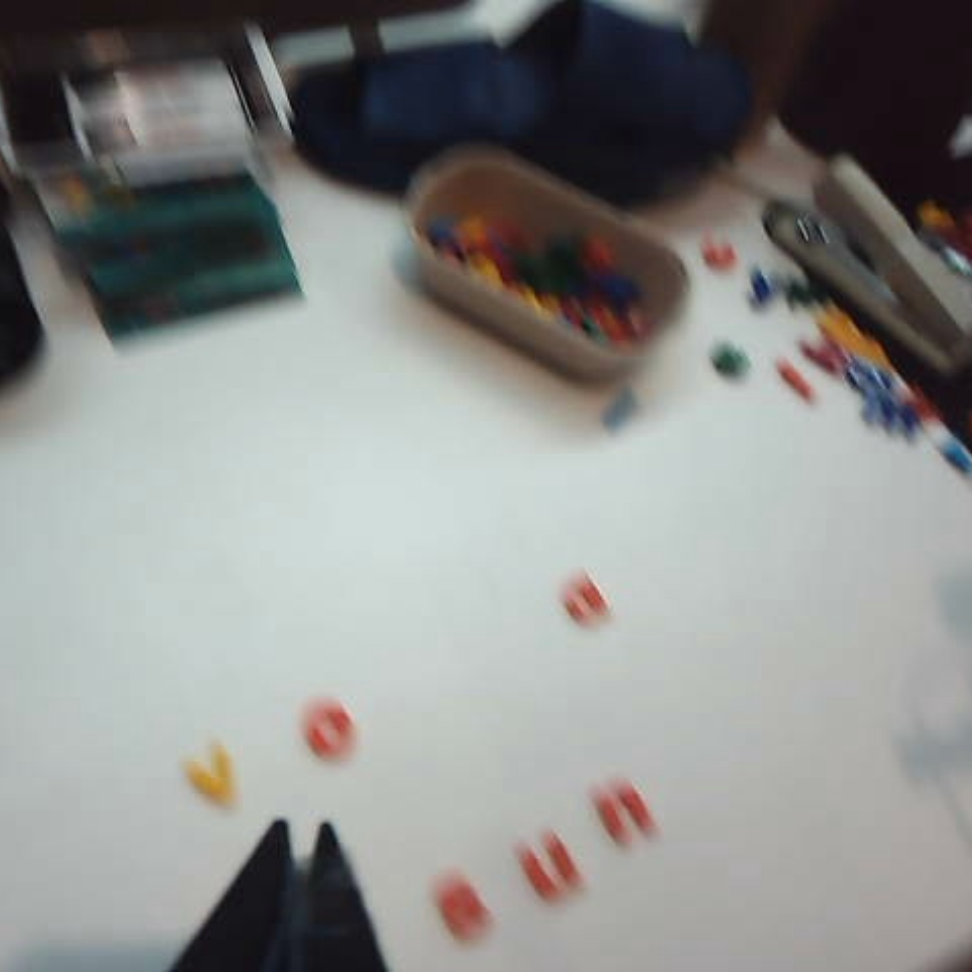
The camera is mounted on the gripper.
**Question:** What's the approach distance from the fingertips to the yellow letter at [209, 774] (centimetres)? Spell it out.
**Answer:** twenty-five centimetres

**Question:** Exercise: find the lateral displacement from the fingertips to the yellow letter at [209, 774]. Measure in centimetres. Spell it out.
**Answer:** left by eight centimetres

